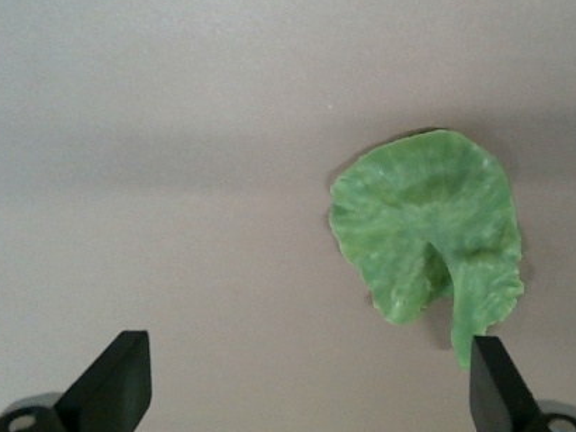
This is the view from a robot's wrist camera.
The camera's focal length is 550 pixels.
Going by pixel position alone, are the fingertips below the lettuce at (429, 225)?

Yes.

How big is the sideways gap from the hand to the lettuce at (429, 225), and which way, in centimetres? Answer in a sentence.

Measured sideways from the fingers, the position of the lettuce at (429, 225) is 5.6 centimetres to the right.

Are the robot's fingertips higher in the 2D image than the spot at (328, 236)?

No.

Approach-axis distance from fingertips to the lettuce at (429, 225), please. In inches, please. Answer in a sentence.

Projected onto the approach axis, the distance from the fingertips to the lettuce at (429, 225) comes to 5.4 inches.

